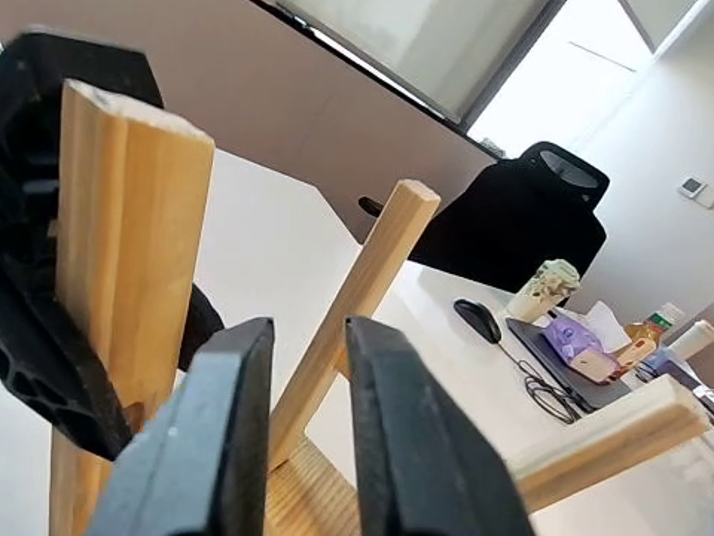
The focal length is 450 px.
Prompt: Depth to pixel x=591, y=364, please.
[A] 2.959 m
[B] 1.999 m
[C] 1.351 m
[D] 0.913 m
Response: [D] 0.913 m

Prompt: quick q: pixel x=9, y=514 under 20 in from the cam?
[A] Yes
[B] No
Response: [A] Yes

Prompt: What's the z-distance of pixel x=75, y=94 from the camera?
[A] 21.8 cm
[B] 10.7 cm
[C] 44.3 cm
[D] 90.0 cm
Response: [B] 10.7 cm

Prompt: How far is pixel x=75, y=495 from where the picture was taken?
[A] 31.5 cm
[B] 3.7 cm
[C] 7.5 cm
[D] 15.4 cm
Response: [D] 15.4 cm

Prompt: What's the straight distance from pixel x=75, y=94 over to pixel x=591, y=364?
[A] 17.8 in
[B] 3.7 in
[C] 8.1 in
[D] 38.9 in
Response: [D] 38.9 in

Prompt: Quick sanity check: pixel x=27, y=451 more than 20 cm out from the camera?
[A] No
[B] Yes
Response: [B] Yes

